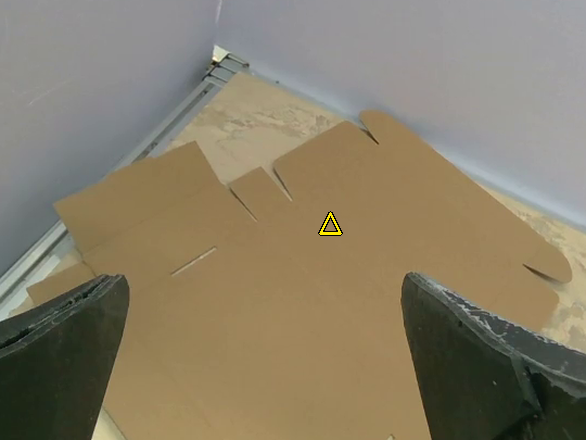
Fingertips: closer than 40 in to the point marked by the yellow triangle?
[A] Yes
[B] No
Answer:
A
